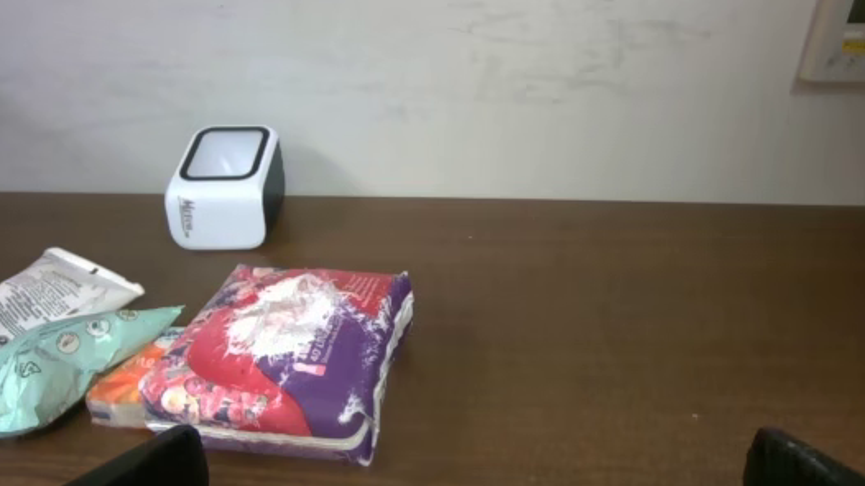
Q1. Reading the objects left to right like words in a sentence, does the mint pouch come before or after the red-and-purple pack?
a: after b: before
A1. b

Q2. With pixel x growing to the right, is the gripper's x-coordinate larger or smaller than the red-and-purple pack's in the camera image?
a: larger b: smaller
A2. a

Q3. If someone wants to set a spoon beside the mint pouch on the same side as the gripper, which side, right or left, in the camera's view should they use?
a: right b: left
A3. a

